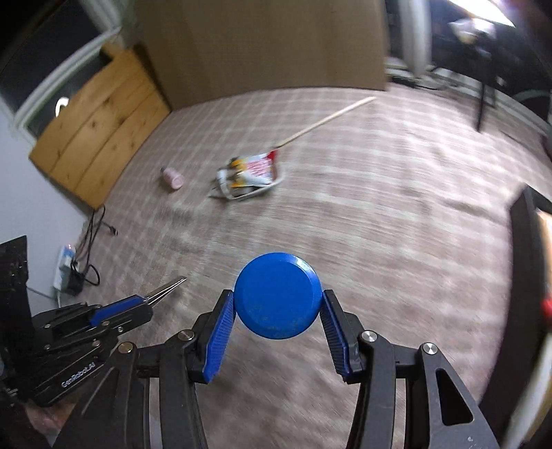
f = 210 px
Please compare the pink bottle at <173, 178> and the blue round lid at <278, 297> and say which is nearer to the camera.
That's the blue round lid.

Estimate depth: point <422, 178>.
Around 18.1 cm.

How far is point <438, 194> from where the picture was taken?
Close to 16.9 cm.

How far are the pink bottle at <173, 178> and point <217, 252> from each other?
That's roughly 15.5 cm.

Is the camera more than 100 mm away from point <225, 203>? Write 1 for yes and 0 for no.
1

